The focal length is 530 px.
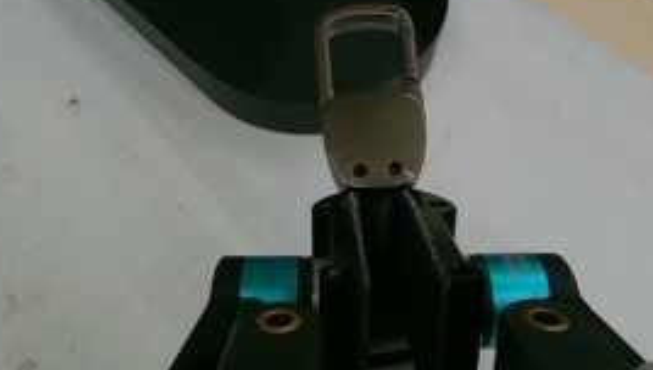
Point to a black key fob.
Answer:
(391, 290)

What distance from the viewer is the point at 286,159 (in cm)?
28.2

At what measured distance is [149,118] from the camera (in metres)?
0.294

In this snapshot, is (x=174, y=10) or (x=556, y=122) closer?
(x=556, y=122)

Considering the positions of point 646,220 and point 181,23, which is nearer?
point 646,220

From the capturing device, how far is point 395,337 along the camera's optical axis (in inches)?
3.76

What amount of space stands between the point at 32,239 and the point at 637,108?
32.8 cm

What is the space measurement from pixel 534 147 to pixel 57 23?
28.9 cm

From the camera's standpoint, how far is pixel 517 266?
0.083 m

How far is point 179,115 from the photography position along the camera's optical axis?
0.968ft

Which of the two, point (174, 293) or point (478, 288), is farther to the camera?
point (174, 293)

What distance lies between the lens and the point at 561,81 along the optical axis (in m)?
0.303

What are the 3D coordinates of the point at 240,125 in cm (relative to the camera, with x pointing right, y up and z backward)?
(-4.7, 3.2, -29.2)

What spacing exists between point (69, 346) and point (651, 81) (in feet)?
1.105

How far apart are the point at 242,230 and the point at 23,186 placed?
0.120 m

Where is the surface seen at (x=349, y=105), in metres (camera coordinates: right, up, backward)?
(0.004, 0.013, -0.090)

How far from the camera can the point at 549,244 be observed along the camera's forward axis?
0.259 metres

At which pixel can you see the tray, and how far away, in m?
(296, 8), 0.328 m

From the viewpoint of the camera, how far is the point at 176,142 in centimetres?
28.7
